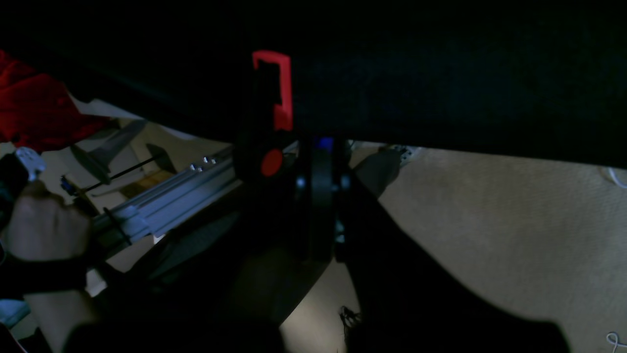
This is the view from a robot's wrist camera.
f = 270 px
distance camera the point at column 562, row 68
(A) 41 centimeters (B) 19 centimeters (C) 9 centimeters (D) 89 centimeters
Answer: (C) 9 centimeters
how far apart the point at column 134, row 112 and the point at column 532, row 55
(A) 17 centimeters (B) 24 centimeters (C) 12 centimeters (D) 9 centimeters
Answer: (A) 17 centimeters
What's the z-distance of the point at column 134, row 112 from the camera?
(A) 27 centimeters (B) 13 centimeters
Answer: (B) 13 centimeters
